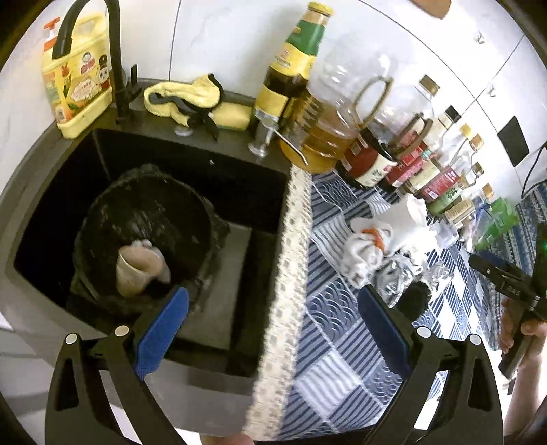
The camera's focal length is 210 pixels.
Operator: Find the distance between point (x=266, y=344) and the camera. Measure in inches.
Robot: Looks like 8.3 inches.
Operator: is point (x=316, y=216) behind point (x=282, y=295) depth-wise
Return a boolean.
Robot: True
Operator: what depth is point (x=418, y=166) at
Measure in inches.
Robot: 13.3 inches.
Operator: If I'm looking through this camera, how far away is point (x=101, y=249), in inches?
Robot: I'd estimate 11.3 inches.
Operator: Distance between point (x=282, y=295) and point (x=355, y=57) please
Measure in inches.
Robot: It's about 13.7 inches.
